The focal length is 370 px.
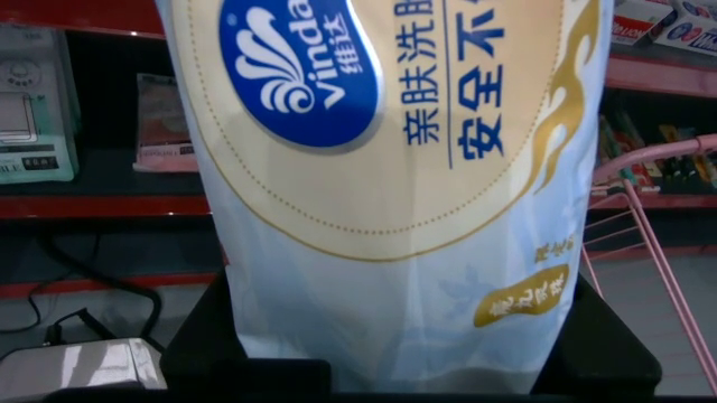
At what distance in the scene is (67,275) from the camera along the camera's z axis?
0.915 m

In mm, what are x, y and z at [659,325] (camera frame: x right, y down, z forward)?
(1139, 467, 1356)

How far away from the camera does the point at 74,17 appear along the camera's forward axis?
300mm

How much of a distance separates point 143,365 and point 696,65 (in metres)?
1.144

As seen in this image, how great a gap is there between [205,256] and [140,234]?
17.9 cm

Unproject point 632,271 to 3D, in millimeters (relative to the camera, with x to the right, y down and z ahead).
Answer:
(1101, 282, 1437)

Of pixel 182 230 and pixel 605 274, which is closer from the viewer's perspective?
pixel 182 230

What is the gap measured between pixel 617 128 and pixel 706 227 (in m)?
0.915

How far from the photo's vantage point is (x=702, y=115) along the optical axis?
1.120 meters

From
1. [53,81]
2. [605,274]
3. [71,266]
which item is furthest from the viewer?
[605,274]

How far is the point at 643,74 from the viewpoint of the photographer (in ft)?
1.531

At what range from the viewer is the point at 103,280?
0.932m

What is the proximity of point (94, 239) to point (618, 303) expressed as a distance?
173.1cm

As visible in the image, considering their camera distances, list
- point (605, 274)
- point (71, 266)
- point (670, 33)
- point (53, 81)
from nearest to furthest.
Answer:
point (670, 33) → point (53, 81) → point (71, 266) → point (605, 274)

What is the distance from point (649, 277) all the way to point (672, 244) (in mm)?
152

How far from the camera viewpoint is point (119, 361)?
2.729ft

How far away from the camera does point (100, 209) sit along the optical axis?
2.078 feet

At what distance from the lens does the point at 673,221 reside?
145.6 centimetres

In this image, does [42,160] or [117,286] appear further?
[117,286]

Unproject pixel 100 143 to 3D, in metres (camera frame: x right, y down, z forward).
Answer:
(-0.458, -0.102, 0.665)

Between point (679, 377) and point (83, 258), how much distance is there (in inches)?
75.90

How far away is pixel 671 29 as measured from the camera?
44.6 centimetres

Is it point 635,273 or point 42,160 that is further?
point 635,273
